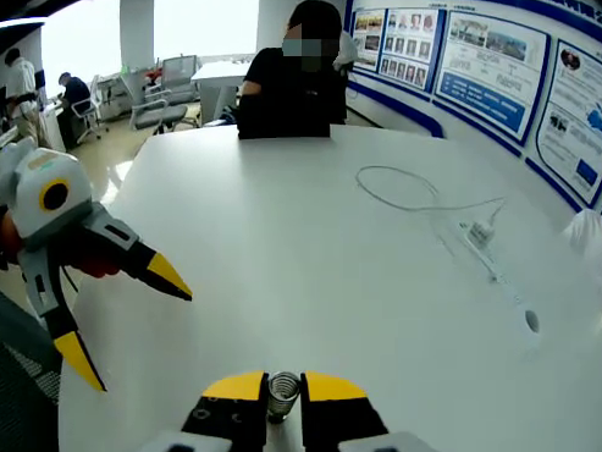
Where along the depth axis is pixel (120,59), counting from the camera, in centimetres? 272.5 centimetres.
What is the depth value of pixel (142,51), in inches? 109.3 inches.
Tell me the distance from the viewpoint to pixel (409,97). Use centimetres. 267.1 centimetres.
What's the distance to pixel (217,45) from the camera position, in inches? 127.2 inches.
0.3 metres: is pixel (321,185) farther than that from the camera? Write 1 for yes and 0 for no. 1
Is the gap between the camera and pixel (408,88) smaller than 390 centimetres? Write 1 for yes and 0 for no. 1
